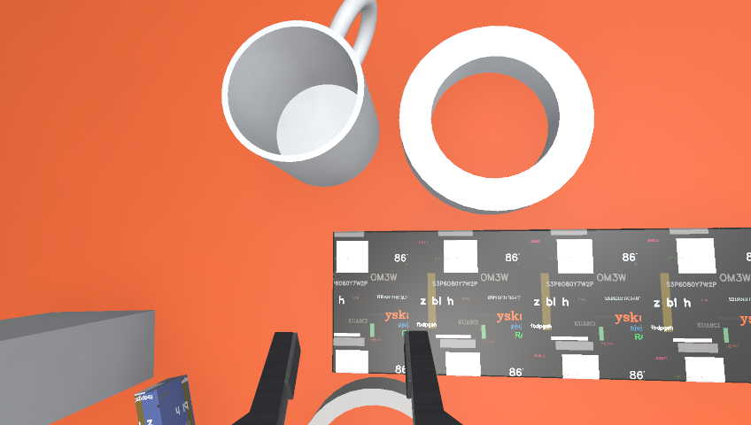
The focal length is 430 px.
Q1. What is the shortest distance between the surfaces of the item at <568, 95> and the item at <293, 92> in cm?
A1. 1.5 cm.

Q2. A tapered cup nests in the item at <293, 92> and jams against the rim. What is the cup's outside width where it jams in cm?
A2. 6.8 cm.

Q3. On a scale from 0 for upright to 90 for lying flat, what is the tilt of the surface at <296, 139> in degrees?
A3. 90°.

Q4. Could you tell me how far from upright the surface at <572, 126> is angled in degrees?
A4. 90°.

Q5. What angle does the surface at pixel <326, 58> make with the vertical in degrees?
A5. 0°.

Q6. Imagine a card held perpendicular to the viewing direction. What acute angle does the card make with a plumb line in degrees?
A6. 82°.

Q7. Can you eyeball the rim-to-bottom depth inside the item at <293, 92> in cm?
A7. 7.5 cm.

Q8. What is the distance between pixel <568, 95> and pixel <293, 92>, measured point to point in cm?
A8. 17.4 cm.

